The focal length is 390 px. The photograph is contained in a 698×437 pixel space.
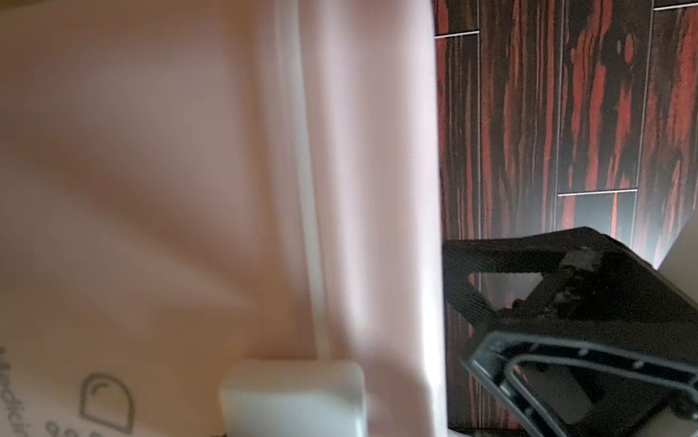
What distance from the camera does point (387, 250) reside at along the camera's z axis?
7.7 cm

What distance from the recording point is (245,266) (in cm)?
8.2

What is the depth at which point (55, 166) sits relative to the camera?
0.086 meters

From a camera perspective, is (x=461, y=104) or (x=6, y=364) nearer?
(x=6, y=364)

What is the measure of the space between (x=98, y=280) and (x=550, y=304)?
0.154 m

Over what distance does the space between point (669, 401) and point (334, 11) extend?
14.5 cm

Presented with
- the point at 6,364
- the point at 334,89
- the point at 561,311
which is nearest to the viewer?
the point at 334,89

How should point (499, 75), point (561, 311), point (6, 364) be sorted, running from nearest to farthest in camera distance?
1. point (6, 364)
2. point (561, 311)
3. point (499, 75)

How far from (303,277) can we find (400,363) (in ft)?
0.088

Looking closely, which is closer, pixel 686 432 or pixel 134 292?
pixel 134 292

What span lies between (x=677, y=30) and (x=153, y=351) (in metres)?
0.696

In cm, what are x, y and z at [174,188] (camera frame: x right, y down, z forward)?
(-3.6, -0.6, 8.1)

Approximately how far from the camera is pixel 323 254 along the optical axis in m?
0.077

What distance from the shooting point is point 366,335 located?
3.17 inches

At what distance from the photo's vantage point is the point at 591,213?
1.932 ft

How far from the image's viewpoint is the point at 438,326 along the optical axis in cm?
8.5

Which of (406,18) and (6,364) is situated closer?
(406,18)

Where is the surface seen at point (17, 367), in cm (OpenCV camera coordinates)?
(-8.9, 3.8, 10.4)

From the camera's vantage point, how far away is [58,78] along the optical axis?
0.266 ft

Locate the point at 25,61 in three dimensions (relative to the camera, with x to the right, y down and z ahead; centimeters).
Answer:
(-6.7, -3.0, 8.2)

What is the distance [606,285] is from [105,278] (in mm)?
182

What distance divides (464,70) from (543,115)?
128 millimetres

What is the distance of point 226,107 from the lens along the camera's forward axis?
75mm
